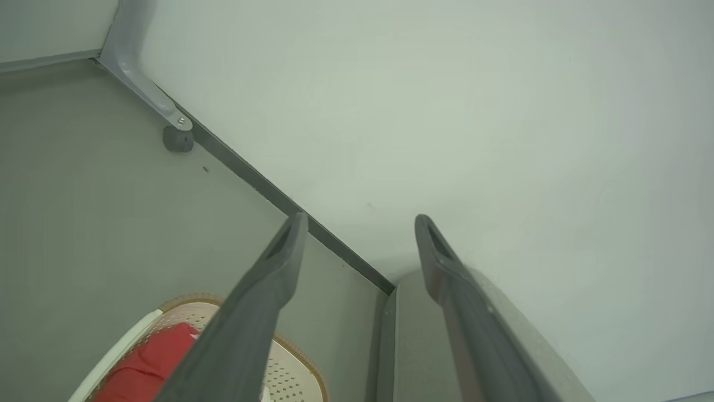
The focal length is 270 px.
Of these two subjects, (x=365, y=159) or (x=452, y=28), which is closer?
(x=452, y=28)

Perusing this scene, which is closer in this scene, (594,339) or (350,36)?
(350,36)

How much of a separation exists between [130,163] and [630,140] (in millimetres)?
1015

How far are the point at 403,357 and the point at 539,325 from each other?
0.590 m

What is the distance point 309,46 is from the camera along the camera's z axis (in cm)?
51.9

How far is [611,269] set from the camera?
0.736 metres

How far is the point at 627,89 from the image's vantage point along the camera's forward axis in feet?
1.587

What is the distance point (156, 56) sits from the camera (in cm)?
55.8

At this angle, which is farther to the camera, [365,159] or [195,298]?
[365,159]

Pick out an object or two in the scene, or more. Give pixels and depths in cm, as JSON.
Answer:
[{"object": "soft red clothing", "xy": [146, 364], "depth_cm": 34.7}]

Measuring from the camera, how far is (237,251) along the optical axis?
60.2cm

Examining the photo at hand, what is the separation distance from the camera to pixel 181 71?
22.50 inches

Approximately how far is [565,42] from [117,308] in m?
0.864

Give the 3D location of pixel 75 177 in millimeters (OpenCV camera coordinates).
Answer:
(-474, -55, 423)

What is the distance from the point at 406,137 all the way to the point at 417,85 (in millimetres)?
108

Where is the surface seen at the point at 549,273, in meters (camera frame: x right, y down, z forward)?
(0.557, 0.182, 0.773)

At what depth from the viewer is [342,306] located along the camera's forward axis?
762mm

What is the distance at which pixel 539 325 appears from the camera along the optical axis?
90.6cm
